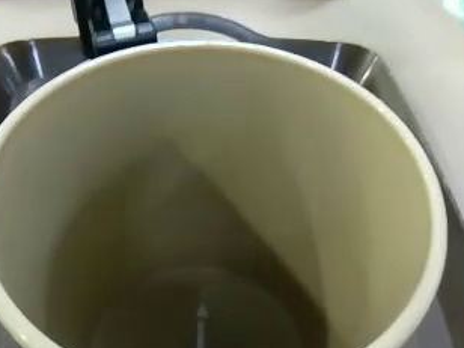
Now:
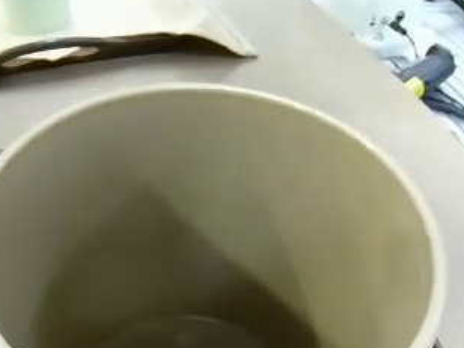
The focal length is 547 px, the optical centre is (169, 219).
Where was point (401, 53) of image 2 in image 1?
out of view
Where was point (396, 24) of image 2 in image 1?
out of view
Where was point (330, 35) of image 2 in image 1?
out of view
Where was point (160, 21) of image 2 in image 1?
out of view
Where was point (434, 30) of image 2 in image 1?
out of view
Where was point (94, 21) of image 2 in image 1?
out of view
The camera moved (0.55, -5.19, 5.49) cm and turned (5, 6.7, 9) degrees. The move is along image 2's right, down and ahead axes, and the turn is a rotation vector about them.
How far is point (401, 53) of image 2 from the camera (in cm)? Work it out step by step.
Match in image 1: out of view, so can't triangulate
Estimated depth ≈ 76.9 cm
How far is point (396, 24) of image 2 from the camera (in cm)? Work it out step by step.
Match in image 1: out of view, so can't triangulate
Estimated depth ≈ 77.2 cm
